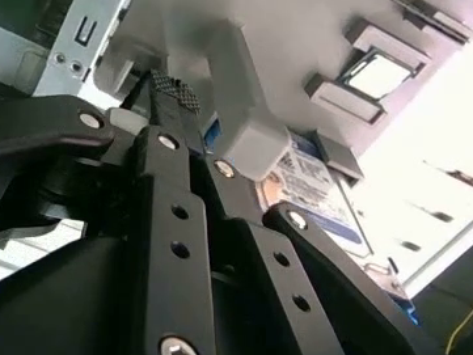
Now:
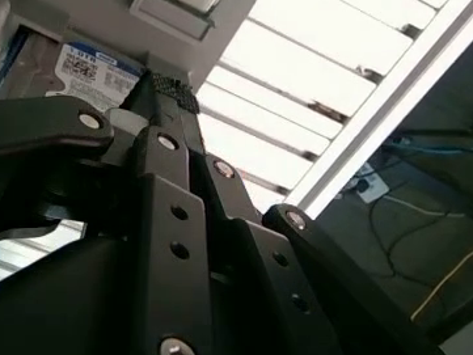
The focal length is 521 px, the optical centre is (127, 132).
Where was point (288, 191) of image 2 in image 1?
[418, 248]
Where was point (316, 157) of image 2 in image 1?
[450, 219]
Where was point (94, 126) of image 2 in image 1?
on the gripper
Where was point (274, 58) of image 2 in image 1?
[428, 134]
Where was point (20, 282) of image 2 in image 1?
on the gripper
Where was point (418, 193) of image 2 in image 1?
hidden
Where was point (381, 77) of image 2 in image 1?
out of view
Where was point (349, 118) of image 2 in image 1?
out of view
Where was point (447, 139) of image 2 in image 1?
out of view
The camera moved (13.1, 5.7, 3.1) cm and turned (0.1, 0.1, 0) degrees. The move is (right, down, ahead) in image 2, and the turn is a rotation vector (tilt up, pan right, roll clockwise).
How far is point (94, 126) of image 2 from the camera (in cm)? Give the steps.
Same point in image 1: it moves with the camera, so can't triangulate
Depth ≈ 11.7 cm
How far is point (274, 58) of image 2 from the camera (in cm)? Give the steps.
Same point in image 1: (428, 134)
Lens distortion: small
With the camera's turn undone = (428, 134) rotated by (-0.1, -0.1, 0) degrees = (427, 135)
Shift in x = 427 - 274 = 153 px
Pixels from centre = 427 - 127 = 300 px
Depth = (focal length × move right - pixels from centre × move ahead) / shift = (521 × 13.1 - 300 × 3.1) / 153 = (6825.1 - 930) / 153 = 5895.1 / 153 = 38.5 cm
